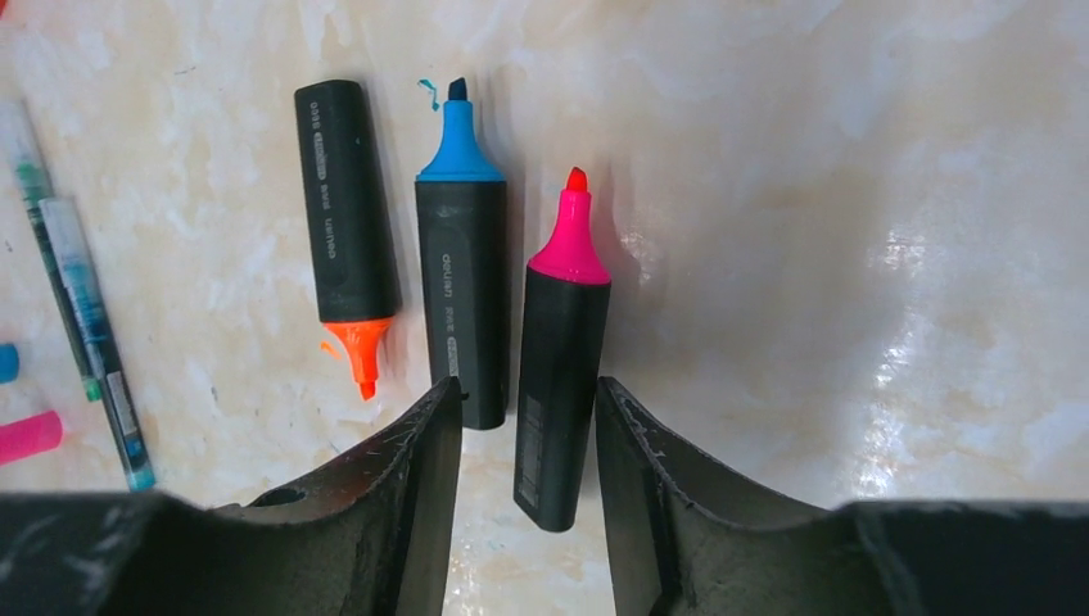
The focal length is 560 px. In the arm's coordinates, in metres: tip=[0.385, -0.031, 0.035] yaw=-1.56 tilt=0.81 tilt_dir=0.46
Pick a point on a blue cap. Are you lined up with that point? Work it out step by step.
Blue cap: at (459, 163)
Where the gripper would land, going straight down: (532, 386)
Offset right in the image: about -0.021 m
Offset up in the image: about 0.059 m
Image right, in the arm's axes = (cos(yaw), sin(yaw)) = (cos(-1.56), sin(-1.56)) = (0.011, -1.000)
Image up, in the arm's axes = (-sin(yaw), cos(yaw)) = (1.000, 0.011)
Move = offset right * image right + offset up * image up = -0.021 * (0.011, -1.000) + 0.059 * (1.000, 0.011) = (0.059, 0.022) m
New position = tip + move = (0.385, -0.031) + (0.059, 0.022) = (0.444, -0.009) m
Distance to move = sqrt(0.059^2 + 0.022^2) = 0.063 m
Lined up (within 0.02 m)? 0.063 >= 0.02, so no
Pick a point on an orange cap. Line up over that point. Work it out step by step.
Orange cap: at (361, 334)
Where the gripper would land, going straight down: (532, 386)
Offset right in the image: about -0.062 m
Offset up in the image: about 0.008 m
Image right, in the arm's axes = (cos(yaw), sin(yaw)) = (cos(-1.56), sin(-1.56)) = (0.011, -1.000)
Image up, in the arm's axes = (-sin(yaw), cos(yaw)) = (1.000, 0.011)
Move = offset right * image right + offset up * image up = -0.062 * (0.011, -1.000) + 0.008 * (1.000, 0.011) = (0.007, 0.062) m
New position = tip + move = (0.385, -0.031) + (0.007, 0.062) = (0.392, 0.031) m
Distance to move = sqrt(0.007^2 + 0.062^2) = 0.062 m
Already lined up (within 0.02 m)? 0.062 >= 0.02, so no
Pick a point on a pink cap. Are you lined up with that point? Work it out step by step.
Pink cap: at (32, 435)
Where the gripper would land, going straight down: (532, 386)
Offset right in the image: about -0.293 m
Offset up in the image: about -0.069 m
Image right, in the arm's axes = (cos(yaw), sin(yaw)) = (cos(-1.56), sin(-1.56)) = (0.011, -1.000)
Image up, in the arm's axes = (-sin(yaw), cos(yaw)) = (1.000, 0.011)
Move = offset right * image right + offset up * image up = -0.293 * (0.011, -1.000) + (-0.069) * (1.000, 0.011) = (-0.072, 0.292) m
New position = tip + move = (0.385, -0.031) + (-0.072, 0.292) = (0.313, 0.261) m
Distance to move = sqrt((-0.072)^2 + 0.292^2) = 0.301 m
Lined up (within 0.02 m)? 0.301 >= 0.02, so no
